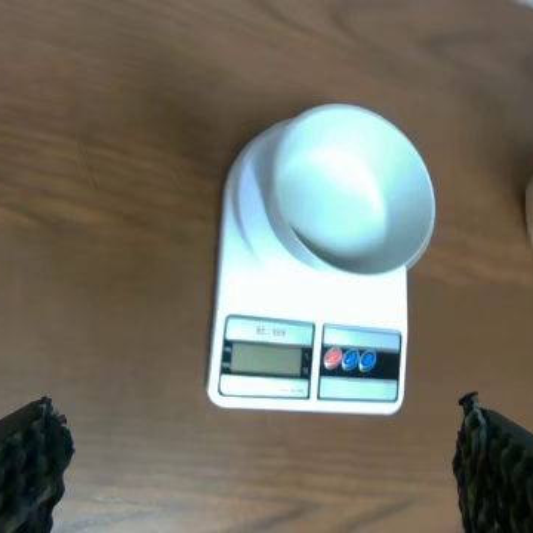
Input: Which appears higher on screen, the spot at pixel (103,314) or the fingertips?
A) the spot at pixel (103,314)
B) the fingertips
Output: A) the spot at pixel (103,314)
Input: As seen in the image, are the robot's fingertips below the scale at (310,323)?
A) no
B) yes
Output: B) yes
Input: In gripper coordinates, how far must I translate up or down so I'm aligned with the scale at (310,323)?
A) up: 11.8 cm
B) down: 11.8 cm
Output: B) down: 11.8 cm
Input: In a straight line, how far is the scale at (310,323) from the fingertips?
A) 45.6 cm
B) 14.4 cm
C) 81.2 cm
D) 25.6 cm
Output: D) 25.6 cm
